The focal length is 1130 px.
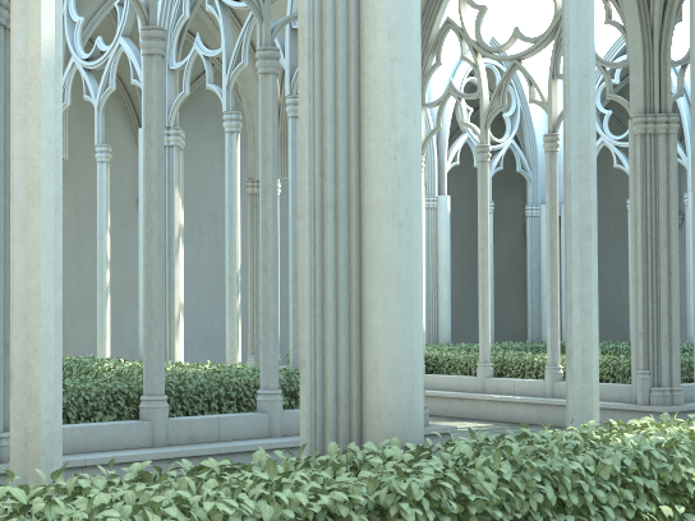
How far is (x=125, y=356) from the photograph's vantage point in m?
24.0

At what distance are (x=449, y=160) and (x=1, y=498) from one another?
70.5 feet

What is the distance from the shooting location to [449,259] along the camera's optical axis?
24.1 m

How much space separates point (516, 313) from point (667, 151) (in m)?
17.7

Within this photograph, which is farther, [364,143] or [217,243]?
[217,243]

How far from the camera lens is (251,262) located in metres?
21.1

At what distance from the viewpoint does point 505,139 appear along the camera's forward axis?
2590cm

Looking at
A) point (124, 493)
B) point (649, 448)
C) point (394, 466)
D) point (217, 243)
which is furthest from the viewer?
point (217, 243)

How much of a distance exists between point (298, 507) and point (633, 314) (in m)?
11.9

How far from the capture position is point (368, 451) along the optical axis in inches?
186

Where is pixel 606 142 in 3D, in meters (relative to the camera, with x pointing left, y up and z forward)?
(-5.76, 2.63, 25.81)

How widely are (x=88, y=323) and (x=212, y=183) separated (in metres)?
4.47

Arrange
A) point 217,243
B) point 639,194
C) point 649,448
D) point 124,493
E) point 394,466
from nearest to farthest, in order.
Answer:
point 124,493
point 394,466
point 649,448
point 639,194
point 217,243

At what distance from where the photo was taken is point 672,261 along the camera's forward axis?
14692 millimetres

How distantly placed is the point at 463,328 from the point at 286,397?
19.9 metres

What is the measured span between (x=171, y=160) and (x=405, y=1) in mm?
10363

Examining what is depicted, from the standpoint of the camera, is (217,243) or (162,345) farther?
(217,243)

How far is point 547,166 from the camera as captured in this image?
16207 mm

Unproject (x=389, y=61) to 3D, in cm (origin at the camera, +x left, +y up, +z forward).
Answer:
(-18, 89, 514)

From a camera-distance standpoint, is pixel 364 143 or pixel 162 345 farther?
pixel 162 345

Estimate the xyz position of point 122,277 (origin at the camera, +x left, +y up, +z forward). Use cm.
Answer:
(482, -37, 2399)

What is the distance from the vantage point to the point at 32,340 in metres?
4.21

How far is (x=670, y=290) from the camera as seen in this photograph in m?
14.7
